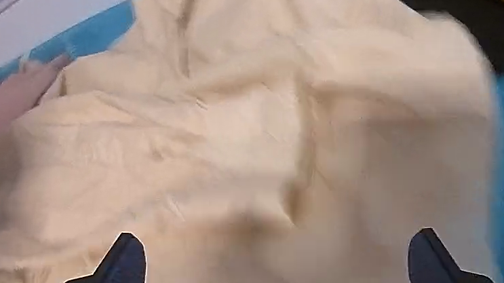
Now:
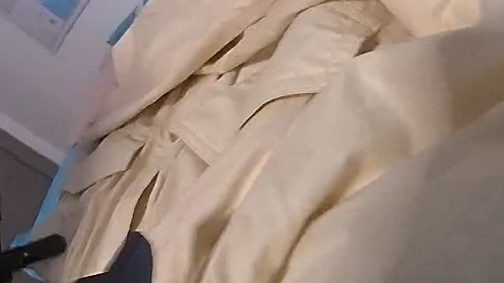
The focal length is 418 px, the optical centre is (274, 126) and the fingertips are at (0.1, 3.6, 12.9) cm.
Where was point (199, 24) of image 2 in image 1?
[83, 196]
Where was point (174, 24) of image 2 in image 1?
[56, 175]
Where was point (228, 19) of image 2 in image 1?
[115, 218]
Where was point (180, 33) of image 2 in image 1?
[61, 192]
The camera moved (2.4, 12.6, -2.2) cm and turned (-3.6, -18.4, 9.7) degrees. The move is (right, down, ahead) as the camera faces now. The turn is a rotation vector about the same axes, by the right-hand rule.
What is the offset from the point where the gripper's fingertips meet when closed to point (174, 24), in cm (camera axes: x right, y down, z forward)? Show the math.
Match in image 1: (56, 175)
Lens distortion: too large to triangulate
Depth by eye ≈ 34.9 cm
Right of the camera ≈ -8.7 cm
Down from the camera ≈ -8.8 cm
Offset = (right, down, depth) - fingertips = (-8.7, -8.8, 34.9) - (0.1, 3.6, 12.9) = (-8.8, -12.4, 22.0) cm
Would closing now pinch that exact spot? no
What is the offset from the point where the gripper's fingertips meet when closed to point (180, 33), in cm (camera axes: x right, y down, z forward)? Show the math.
Match in image 1: (61, 192)
Lens distortion: too large to triangulate
Depth by eye ≈ 33.4 cm
Right of the camera ≈ -7.8 cm
Down from the camera ≈ -7.7 cm
Offset = (right, down, depth) - fingertips = (-7.8, -7.7, 33.4) - (0.1, 3.6, 12.9) = (-7.9, -11.3, 20.5) cm
Would closing now pinch that exact spot? no
